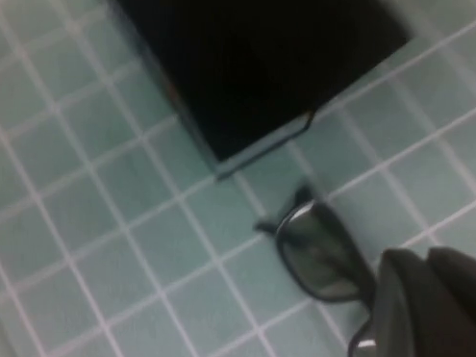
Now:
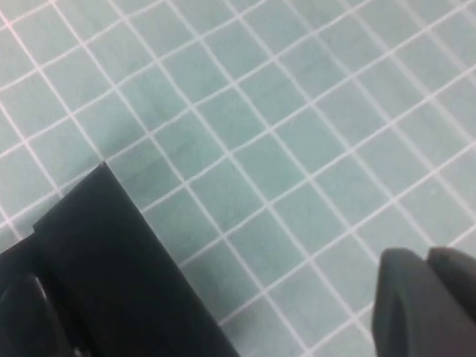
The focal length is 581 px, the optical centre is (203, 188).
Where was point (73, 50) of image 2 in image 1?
out of view
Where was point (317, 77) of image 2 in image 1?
out of view
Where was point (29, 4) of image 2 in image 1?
out of view
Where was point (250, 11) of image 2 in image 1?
out of view
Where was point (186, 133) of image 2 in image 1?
out of view
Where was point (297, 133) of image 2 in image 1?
out of view
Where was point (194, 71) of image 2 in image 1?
out of view
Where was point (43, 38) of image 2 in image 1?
out of view
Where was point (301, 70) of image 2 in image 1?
out of view
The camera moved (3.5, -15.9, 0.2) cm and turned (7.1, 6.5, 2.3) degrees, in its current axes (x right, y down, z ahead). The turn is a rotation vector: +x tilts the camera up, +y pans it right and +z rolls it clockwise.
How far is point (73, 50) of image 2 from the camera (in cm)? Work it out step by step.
In image 1: out of view, so can't triangulate
Estimated depth ≈ 50.0 cm
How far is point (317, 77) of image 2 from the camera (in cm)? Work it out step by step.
In image 1: out of view, so can't triangulate
Estimated depth ≈ 51.3 cm
